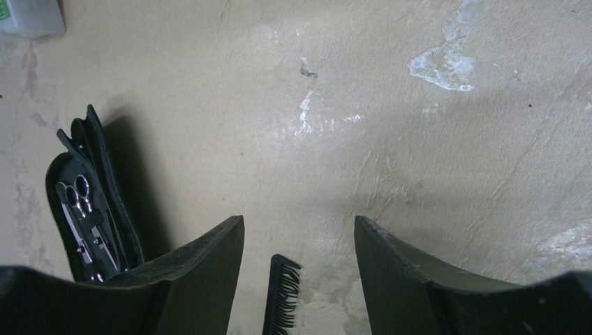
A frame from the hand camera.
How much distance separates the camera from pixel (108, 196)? Roughly 247 millimetres from the viewpoint.
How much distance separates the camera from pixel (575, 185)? Roughly 133 millimetres from the viewpoint.
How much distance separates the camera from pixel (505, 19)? Roughly 137 millimetres from the viewpoint.
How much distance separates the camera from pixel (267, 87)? Roughly 205 millimetres from the viewpoint.
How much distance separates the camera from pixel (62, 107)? Roughly 344 millimetres from the viewpoint.
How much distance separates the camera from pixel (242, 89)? Roughly 215 millimetres from the viewpoint.
